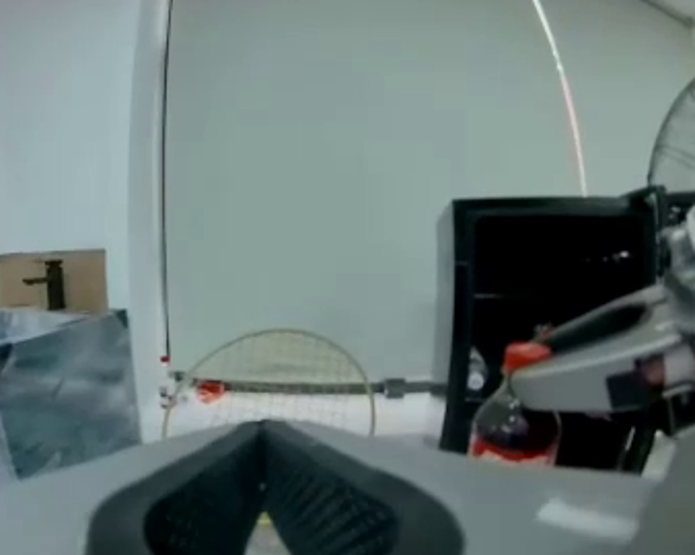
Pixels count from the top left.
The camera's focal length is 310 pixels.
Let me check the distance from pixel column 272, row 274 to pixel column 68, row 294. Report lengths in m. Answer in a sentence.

From pixel column 272, row 274 to pixel column 68, row 294 it is 0.743 metres.

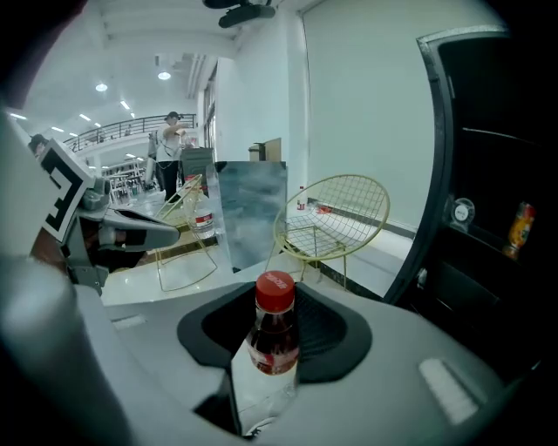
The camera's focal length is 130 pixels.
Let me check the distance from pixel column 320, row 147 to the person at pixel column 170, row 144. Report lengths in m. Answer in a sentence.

From pixel column 320, row 147 to the person at pixel column 170, row 144 it is 2.112 metres.

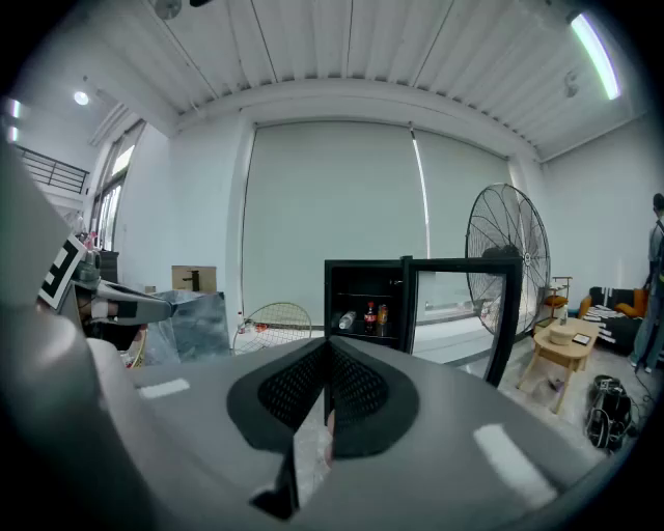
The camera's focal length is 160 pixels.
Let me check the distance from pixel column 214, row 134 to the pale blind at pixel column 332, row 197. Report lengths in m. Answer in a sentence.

From pixel column 214, row 134 to the pale blind at pixel column 332, row 197 it is 1.485 metres.

